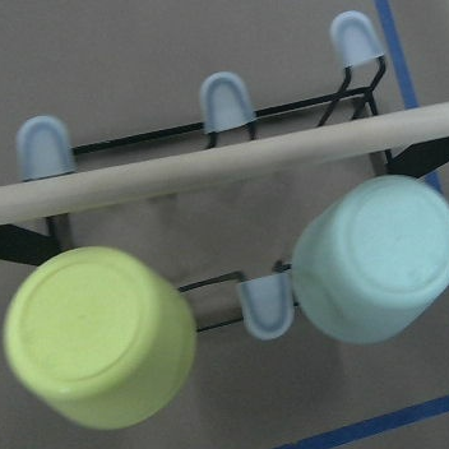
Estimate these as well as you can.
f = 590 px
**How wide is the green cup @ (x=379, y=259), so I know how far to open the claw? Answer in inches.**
2.3 in

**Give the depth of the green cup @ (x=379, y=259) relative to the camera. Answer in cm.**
25.1 cm

